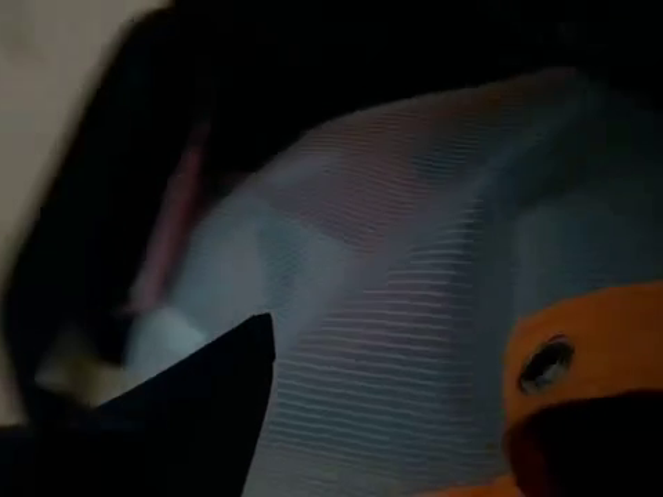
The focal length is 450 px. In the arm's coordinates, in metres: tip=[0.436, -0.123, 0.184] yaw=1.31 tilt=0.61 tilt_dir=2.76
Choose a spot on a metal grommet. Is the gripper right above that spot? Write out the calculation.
Metal grommet: at (547, 365)
Where the gripper would land: (339, 349)
Error right in the image: about 0.026 m
Error up in the image: about -0.009 m
Image right, in the arm's axes = (cos(yaw), sin(yaw)) = (cos(1.31), sin(1.31)) = (0.258, 0.966)
Image up, in the arm's axes = (-sin(yaw), cos(yaw)) = (-0.966, 0.258)
Move = error right * image right + error up * image up = 0.026 * (0.258, 0.966) + (-0.009) * (-0.966, 0.258) = (0.015, 0.023) m
Goal = tip + move = (0.436, -0.123) + (0.015, 0.023) = (0.451, -0.100) m
Distance to move = sqrt(0.015^2 + 0.023^2) = 0.027 m
Lined up (within 0.02 m)? 0.027 >= 0.02, so no
